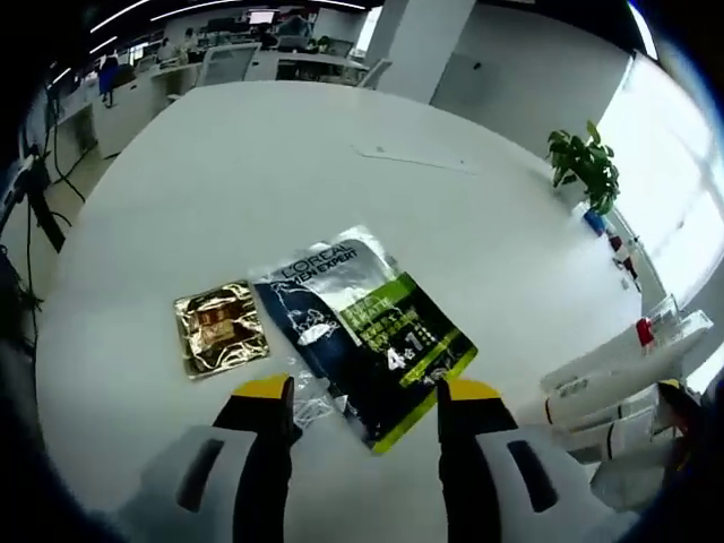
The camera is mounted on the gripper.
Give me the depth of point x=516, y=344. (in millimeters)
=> It's 199 mm away.
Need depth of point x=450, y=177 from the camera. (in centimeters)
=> It's about 37 cm away.
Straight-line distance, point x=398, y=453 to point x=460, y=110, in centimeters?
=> My estimate is 354 cm.
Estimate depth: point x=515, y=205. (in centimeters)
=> Around 41 cm.
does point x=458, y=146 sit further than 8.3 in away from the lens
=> Yes
